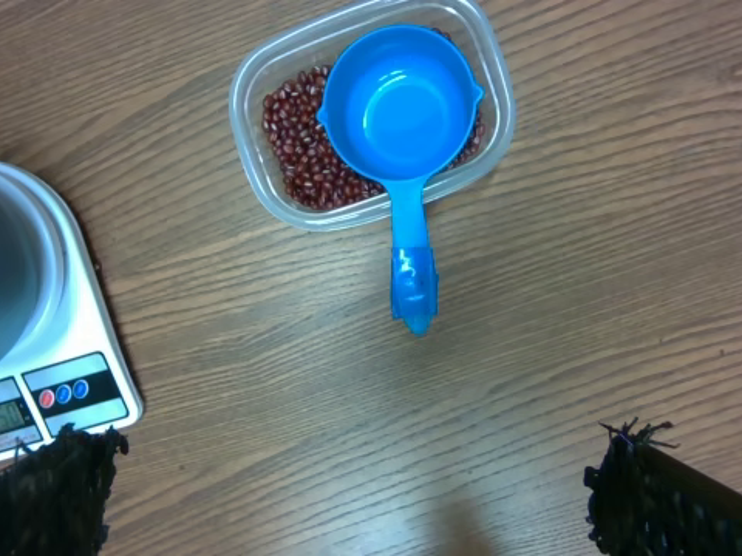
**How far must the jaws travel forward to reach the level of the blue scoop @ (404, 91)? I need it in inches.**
10.6 in.

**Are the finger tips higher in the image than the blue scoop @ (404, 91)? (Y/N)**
N.

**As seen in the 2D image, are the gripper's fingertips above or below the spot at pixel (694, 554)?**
Above.

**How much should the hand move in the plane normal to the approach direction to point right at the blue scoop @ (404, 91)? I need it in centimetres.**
2.6 cm right; 4.5 cm up.

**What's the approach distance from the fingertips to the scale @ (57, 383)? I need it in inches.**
9.1 in.

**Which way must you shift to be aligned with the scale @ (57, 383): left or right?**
Left.

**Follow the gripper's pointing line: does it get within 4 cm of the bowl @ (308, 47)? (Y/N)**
N.

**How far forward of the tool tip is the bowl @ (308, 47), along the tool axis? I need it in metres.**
0.252 m.

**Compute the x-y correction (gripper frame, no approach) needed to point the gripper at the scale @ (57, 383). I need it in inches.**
9.0 in left; 6.2 in down.

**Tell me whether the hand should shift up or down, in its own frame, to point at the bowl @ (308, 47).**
Up.

